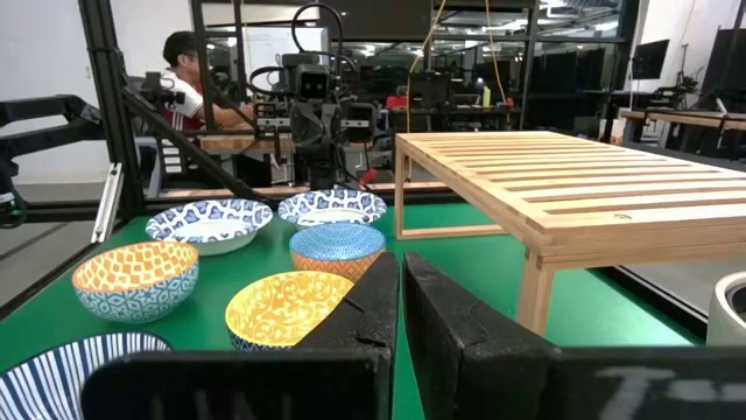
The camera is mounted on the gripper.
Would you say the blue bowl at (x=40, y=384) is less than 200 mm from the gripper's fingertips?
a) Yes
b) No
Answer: b)
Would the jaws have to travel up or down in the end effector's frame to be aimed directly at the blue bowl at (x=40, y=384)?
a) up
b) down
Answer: b)
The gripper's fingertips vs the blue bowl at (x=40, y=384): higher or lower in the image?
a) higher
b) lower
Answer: a)
